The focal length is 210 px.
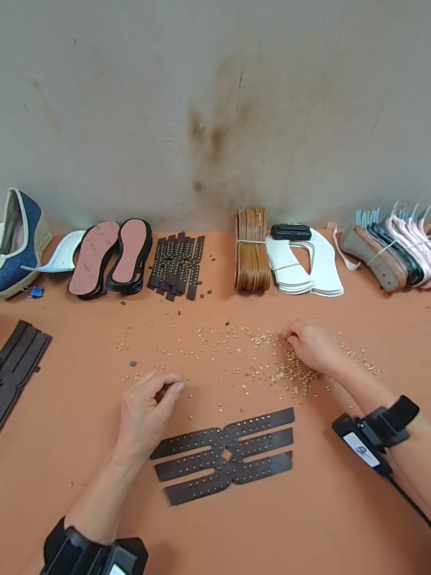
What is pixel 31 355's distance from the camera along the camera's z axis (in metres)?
0.368

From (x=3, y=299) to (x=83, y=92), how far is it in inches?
16.82

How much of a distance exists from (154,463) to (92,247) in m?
0.456

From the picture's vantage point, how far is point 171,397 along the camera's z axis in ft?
0.955

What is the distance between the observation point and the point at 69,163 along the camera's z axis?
471 mm

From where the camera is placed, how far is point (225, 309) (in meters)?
0.458

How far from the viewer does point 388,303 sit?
49.2 centimetres

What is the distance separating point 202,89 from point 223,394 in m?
0.558

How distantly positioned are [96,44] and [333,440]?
28.89 inches

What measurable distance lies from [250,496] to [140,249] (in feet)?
1.582

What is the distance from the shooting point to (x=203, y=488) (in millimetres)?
270

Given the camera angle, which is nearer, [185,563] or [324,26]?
[185,563]

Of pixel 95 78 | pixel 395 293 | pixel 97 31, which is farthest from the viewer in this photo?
pixel 395 293

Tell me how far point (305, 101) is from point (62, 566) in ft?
2.466

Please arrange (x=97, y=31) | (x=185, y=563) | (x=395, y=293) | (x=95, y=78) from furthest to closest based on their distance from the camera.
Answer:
1. (x=395, y=293)
2. (x=95, y=78)
3. (x=97, y=31)
4. (x=185, y=563)

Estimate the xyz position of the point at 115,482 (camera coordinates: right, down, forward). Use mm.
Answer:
(-114, 222, 241)

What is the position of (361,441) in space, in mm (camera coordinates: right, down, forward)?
(196, 208, 285)

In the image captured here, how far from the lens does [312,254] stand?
1.828 ft

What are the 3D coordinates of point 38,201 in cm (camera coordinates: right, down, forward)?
(-42.9, -20.9, 51.2)

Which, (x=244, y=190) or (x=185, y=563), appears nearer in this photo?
(x=185, y=563)

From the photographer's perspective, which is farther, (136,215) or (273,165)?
(136,215)

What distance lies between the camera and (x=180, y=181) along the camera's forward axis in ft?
1.720

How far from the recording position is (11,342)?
379 mm
